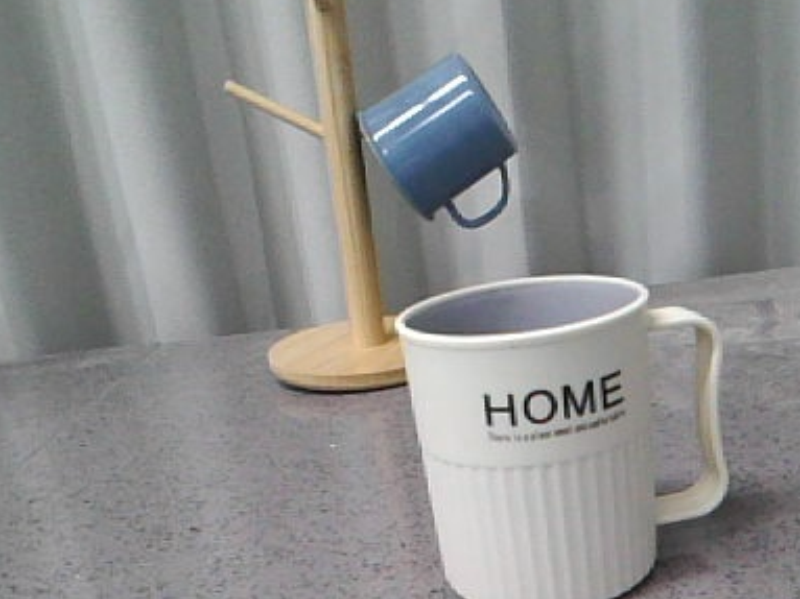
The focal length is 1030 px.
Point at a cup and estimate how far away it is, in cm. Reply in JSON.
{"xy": [535, 447], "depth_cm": 31.2}
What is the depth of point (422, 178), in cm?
56.5
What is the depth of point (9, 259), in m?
0.743
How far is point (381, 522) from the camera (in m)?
0.420
